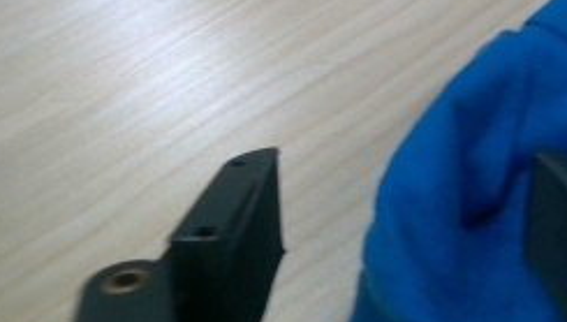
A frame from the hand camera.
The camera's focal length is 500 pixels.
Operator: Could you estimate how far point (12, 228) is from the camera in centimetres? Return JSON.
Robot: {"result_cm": 18.8}
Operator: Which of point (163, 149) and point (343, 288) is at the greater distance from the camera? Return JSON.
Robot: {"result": "point (163, 149)"}
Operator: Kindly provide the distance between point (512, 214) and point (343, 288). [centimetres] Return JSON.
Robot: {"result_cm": 4.9}
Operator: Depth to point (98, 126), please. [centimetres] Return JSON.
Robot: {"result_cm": 20.4}
